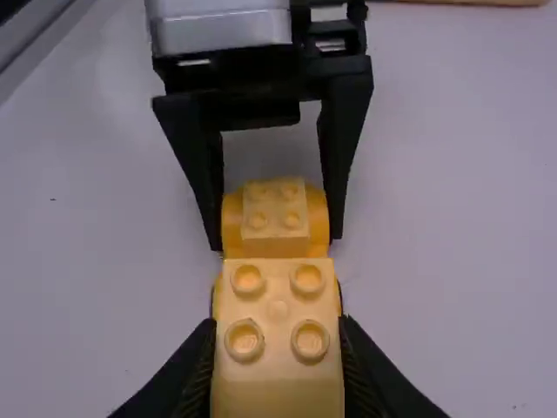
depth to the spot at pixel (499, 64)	30.2cm.
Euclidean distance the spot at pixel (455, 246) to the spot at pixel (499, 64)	20.9cm.
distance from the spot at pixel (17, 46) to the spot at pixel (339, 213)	32.7cm.
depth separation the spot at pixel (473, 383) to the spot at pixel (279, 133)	10.1cm.
